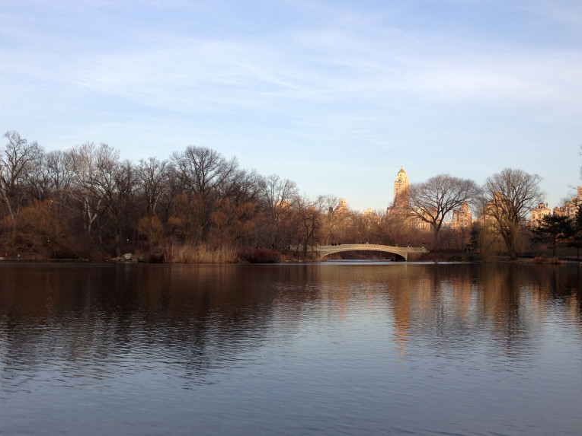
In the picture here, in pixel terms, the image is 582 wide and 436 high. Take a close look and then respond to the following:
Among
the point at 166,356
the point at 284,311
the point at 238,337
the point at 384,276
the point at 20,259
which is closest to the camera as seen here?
the point at 166,356

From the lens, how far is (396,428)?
8.44 m

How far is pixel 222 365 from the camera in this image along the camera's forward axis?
12.2 metres

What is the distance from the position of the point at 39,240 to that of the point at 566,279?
57.2 metres

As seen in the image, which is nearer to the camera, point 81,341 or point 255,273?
point 81,341

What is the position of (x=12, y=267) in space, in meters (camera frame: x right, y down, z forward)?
(-26.20, 4.66, 53.13)

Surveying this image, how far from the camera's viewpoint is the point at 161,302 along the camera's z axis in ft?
78.4

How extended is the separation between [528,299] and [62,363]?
22131 mm

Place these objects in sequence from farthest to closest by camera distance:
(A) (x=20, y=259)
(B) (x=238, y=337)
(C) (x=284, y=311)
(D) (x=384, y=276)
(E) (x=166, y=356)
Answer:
1. (A) (x=20, y=259)
2. (D) (x=384, y=276)
3. (C) (x=284, y=311)
4. (B) (x=238, y=337)
5. (E) (x=166, y=356)

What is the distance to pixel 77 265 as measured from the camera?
59786mm

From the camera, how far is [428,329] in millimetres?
17434

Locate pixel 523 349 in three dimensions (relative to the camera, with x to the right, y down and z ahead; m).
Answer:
(5.85, 3.32, 14.52)

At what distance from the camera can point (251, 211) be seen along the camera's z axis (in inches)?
2880

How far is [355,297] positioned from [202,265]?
35041 millimetres

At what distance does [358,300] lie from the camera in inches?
1019

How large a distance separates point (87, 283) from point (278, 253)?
137 feet

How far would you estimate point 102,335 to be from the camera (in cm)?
1554

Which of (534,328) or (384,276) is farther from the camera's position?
(384,276)

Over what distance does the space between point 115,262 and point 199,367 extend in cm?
6120

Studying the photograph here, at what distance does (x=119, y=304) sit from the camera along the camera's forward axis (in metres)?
23.0

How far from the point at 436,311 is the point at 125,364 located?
13.2m

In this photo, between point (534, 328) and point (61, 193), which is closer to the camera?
point (534, 328)

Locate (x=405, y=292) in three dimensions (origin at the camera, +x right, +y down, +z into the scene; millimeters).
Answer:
(6068, 3955, 30421)
